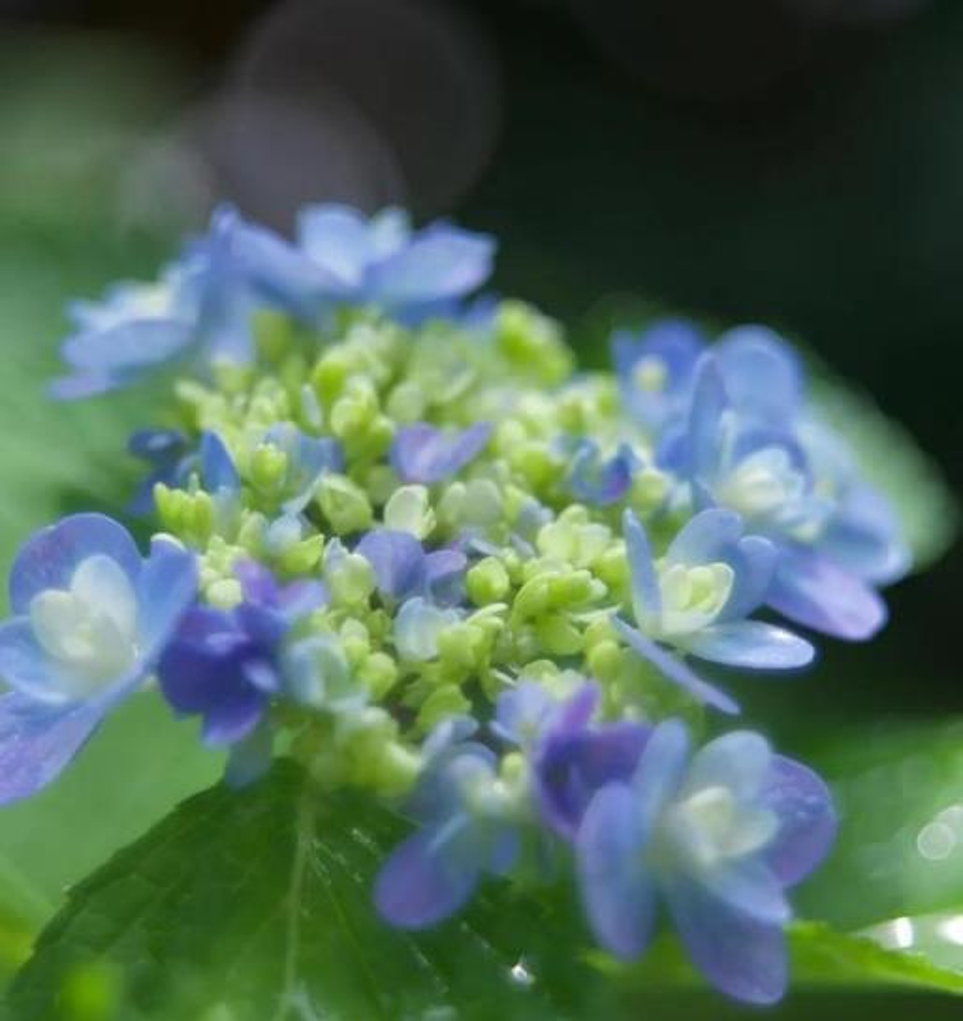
[request] Distance from camera to the four-petaled flower at (704, 856): does it exceed 11 centimetres?
[reply] yep
[request] Give me the depth of the flower center at (89, 623). Use cm. Round it.
[reply] 27 centimetres.
[request] How far does point (108, 414) lie from the point of view of this shot? Use cm. Round it.
[reply] 37 centimetres, roughly.
[request] Tell me if the pale blue floret at (792, 489) is nearer to the camera than 13 centimetres.
[reply] nope
[request] Seen from the camera, which is farther off, point (352, 457) or the blue petal at (615, 873)?
[reply] Point (352, 457).
[request] point (187, 681) further than 10 centimetres from cam
[reply] yep
[request] In three-dimensional space, how far apart are point (108, 414) and the flower center at (89, 623)? Use cm. Round it.
[reply] Just about 10 centimetres.
